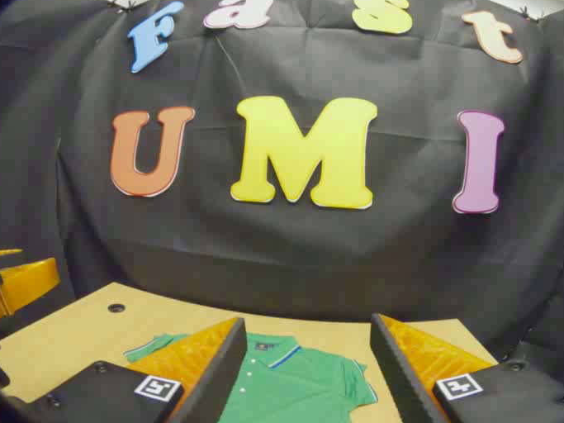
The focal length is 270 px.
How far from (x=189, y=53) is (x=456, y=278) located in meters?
1.097

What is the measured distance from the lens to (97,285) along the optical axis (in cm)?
77.7

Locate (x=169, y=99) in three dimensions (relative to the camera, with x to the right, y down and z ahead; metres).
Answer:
(-0.341, -0.374, 0.676)

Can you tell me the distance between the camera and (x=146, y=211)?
0.711 metres

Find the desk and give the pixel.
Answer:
(65, 338)

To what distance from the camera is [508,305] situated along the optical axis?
54.4cm

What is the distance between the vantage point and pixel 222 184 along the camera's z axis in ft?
2.230

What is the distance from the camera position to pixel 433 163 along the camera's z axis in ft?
1.917

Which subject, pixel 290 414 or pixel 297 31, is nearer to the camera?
pixel 290 414

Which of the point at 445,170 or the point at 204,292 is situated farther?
the point at 204,292

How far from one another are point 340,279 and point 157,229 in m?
0.538

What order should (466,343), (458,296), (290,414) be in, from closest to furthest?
(290,414)
(466,343)
(458,296)

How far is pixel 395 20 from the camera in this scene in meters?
0.566

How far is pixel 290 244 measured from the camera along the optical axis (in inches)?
26.14

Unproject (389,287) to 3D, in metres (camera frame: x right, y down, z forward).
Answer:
(0.284, 0.231, 0.642)

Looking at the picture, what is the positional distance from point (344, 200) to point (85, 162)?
2.737 ft

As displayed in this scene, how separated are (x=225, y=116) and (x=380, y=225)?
1.690 ft

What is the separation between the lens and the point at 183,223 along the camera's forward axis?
2.307 ft
